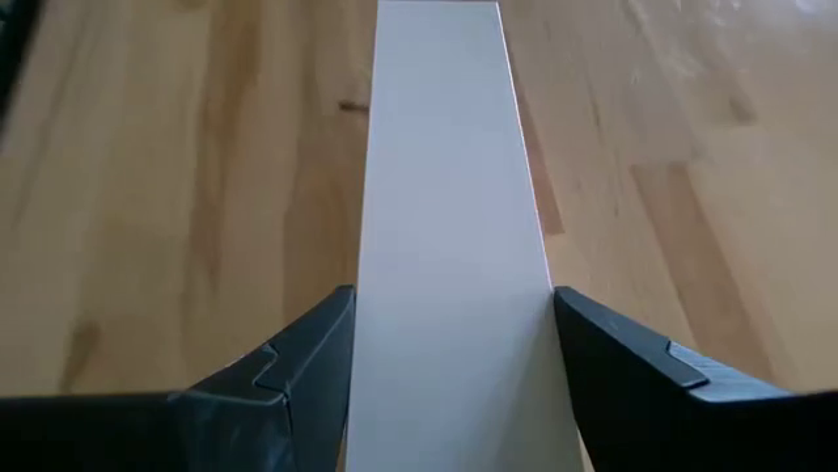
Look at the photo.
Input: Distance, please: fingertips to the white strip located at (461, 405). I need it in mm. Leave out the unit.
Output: 27
